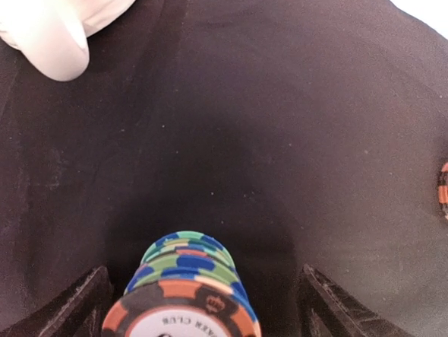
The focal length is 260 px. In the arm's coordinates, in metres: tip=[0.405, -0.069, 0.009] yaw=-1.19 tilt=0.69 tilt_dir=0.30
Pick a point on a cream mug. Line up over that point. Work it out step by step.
Cream mug: pixel (45, 13)
Going straight down, the gripper lands at: (203, 282)
Offset right in the picture ~ -0.052 m
Offset up in the picture ~ 0.085 m
Picture right, in the arm's axes = (cos(yaw), sin(yaw)) = (cos(-1.19), sin(-1.19)) = (0.372, -0.928)
Picture up, in the arm's axes = (-sin(yaw), cos(yaw)) = (0.928, 0.372)
Move = offset right * picture right + offset up * picture up = -0.052 * (0.372, -0.928) + 0.085 * (0.928, 0.372) = (0.060, 0.080) m
New position = tip + move = (0.405, -0.069) + (0.060, 0.080) = (0.465, 0.011) m
Distance to move = sqrt(0.060**2 + 0.080**2) = 0.100 m
Lined up already (within 0.02 m)? 0.100 >= 0.02, so no
